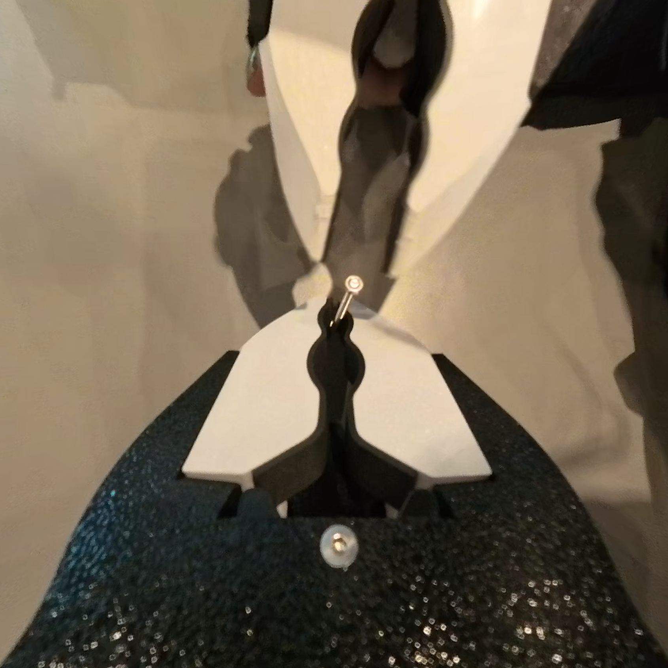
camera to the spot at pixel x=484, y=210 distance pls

about 17.1 cm

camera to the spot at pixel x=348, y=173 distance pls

about 16.6 cm

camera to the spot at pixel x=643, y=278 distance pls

about 17.4 cm

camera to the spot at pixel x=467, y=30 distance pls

about 7.7 cm

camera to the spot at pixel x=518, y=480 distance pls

about 6.4 cm

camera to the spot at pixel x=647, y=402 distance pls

about 15.6 cm

